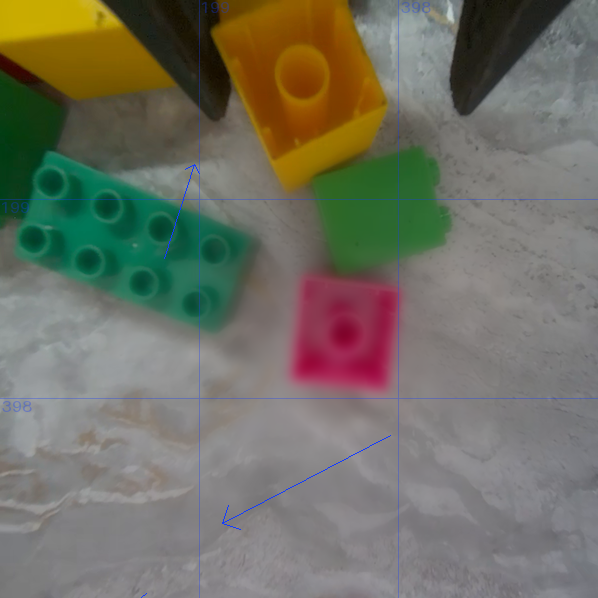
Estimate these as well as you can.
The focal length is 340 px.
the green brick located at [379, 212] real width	0.038 m
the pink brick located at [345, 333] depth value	0.112 m
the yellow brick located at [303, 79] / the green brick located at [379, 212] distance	0.043 m
